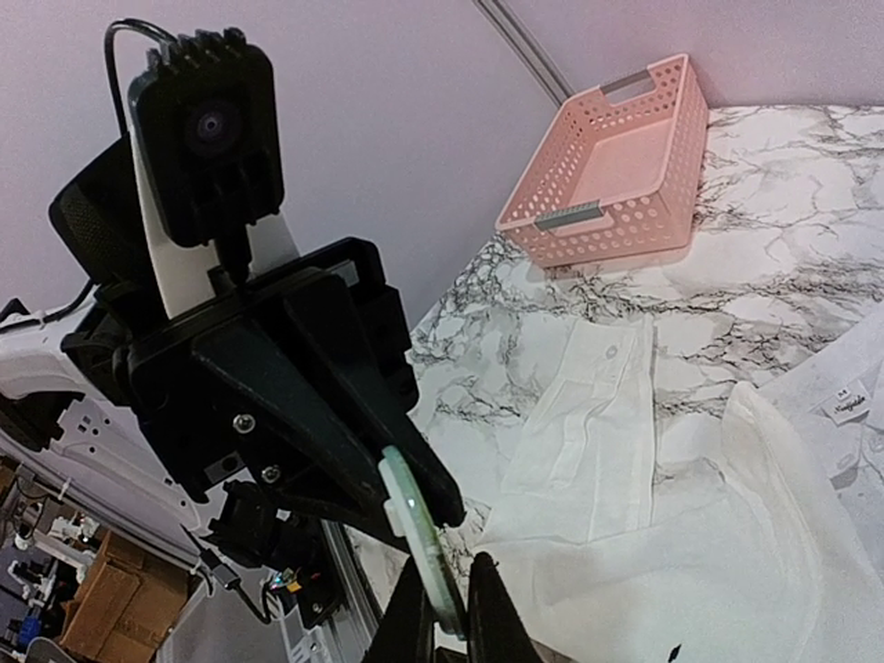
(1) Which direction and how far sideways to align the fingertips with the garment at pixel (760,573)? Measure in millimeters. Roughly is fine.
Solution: right 158
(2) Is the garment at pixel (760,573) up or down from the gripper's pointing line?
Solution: down
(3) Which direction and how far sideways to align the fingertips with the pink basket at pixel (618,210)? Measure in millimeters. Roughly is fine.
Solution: right 163
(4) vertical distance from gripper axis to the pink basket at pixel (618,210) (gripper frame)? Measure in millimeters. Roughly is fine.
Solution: up 16
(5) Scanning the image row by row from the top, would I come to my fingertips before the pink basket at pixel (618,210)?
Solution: no
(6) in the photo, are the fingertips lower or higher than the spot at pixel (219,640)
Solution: higher
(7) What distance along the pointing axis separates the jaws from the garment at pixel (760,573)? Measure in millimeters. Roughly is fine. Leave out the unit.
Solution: 46
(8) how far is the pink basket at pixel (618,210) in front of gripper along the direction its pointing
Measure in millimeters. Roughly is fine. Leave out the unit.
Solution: 354
